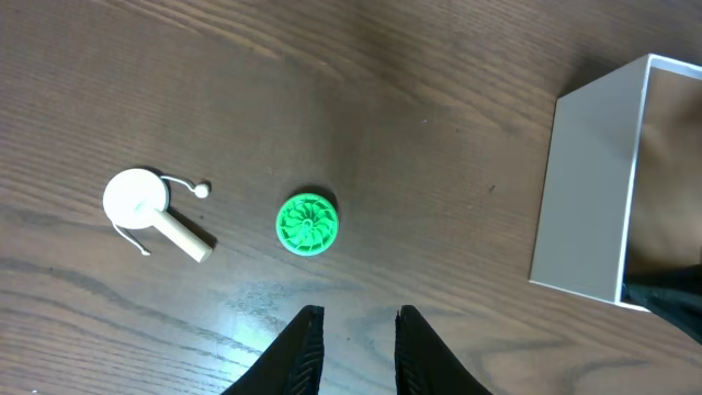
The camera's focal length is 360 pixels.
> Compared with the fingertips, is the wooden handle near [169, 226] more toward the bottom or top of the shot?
top
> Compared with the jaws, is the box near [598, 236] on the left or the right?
right
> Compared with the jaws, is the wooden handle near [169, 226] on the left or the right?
left
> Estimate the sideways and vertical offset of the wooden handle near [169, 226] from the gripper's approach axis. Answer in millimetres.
left: 152 mm, then down: 78 mm
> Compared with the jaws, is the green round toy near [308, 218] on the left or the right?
left
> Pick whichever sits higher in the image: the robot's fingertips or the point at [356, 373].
the robot's fingertips
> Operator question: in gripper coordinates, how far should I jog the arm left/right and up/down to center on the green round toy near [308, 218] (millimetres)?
left: 37 mm, then down: 74 mm
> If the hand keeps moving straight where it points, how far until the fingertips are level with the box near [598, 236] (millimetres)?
155 mm
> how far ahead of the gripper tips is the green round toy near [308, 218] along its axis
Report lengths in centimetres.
18.9 cm
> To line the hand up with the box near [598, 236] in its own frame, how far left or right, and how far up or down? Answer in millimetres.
right: 185 mm, then down: 70 mm
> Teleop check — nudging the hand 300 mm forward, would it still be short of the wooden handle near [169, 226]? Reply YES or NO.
NO
